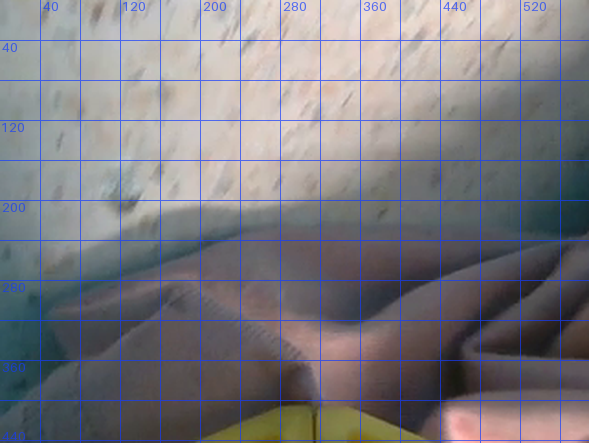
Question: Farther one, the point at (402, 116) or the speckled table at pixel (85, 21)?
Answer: point at (402, 116)

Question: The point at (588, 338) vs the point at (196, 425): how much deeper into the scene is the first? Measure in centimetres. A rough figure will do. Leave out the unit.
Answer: 5

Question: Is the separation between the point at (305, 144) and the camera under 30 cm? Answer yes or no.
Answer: yes

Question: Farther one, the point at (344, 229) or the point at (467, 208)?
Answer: point at (467, 208)

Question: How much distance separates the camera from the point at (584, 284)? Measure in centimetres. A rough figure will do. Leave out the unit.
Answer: 16

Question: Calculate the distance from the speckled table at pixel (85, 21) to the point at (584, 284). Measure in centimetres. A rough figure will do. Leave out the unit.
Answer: 12

